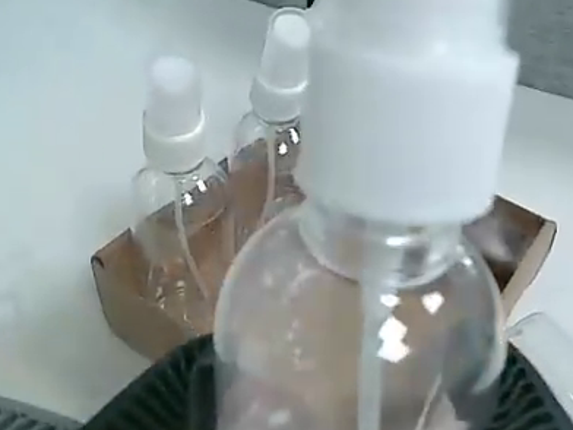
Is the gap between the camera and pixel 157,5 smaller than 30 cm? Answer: No.
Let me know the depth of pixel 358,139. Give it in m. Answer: 0.081 m.
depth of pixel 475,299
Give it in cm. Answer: 10.3 cm.
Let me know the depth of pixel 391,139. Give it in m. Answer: 0.080 m.
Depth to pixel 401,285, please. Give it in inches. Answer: 3.7 in.
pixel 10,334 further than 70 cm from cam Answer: No.
